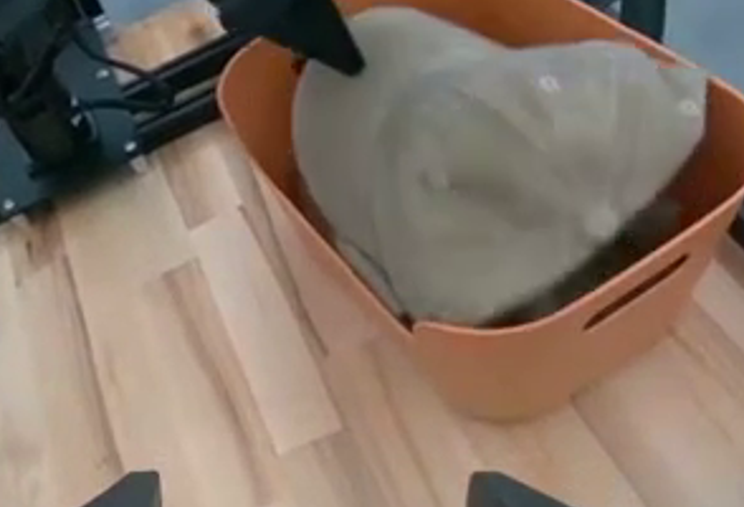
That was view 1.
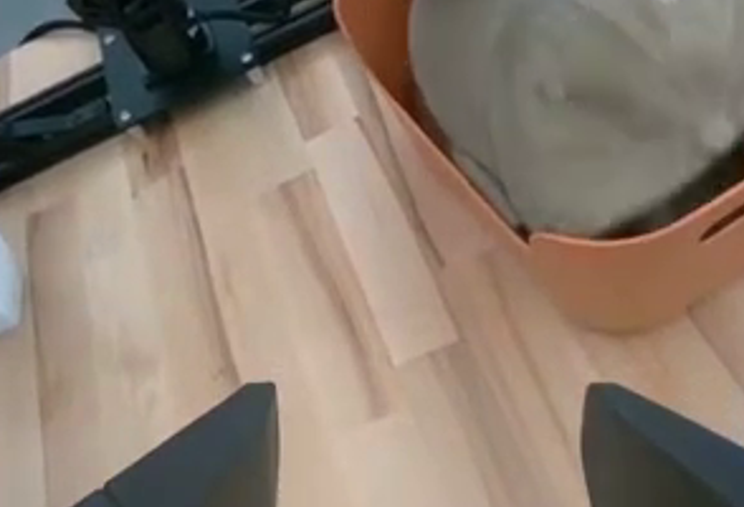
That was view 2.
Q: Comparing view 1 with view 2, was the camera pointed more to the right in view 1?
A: yes
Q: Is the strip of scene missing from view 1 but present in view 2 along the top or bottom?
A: bottom
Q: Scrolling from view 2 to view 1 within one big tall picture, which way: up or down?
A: up
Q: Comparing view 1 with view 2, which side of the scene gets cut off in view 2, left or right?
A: right
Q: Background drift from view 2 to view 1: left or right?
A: left
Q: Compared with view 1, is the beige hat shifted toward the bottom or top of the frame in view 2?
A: top
